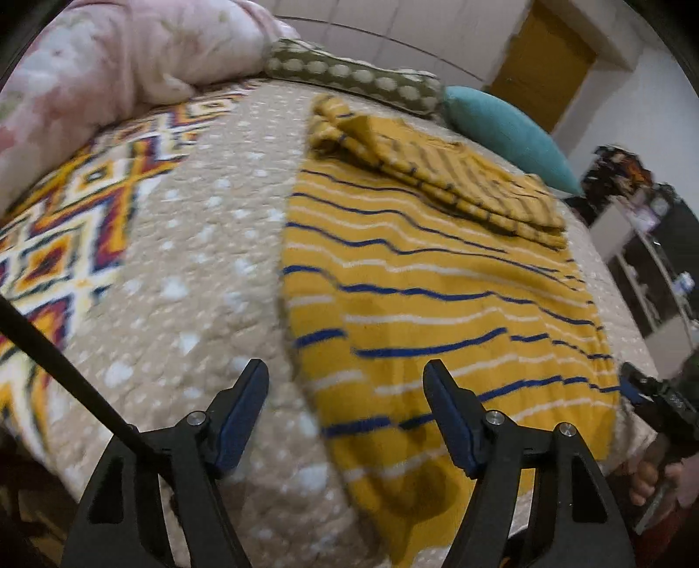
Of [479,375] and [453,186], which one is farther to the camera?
[453,186]

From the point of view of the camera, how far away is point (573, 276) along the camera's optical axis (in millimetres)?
279

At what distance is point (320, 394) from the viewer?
0.106 metres

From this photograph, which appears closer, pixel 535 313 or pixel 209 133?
pixel 535 313

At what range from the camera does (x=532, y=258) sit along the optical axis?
261 millimetres

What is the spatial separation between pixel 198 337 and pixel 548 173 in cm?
74.5

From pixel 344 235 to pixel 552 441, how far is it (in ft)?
0.557

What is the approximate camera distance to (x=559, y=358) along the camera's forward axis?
0.175 m

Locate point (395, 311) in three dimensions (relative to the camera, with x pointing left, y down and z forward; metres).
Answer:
(-0.028, 0.011, 0.159)

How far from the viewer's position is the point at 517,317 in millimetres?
189

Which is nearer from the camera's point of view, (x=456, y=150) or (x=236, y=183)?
(x=236, y=183)

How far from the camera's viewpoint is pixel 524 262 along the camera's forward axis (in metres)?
0.252

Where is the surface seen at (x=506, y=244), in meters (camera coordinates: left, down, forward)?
(-0.178, -0.054, 0.260)

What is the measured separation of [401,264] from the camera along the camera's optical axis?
0.183 metres

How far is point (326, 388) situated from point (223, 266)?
0.321 ft

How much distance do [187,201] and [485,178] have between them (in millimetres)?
353

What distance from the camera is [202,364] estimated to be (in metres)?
0.108

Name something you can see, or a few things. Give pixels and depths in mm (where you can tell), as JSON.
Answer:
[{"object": "patterned blanket", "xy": [66, 245]}, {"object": "olive dotted pillow", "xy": [350, 74], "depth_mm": 437}, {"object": "teal cushion", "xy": [507, 131], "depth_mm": 448}, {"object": "pink duvet", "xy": [131, 57]}]
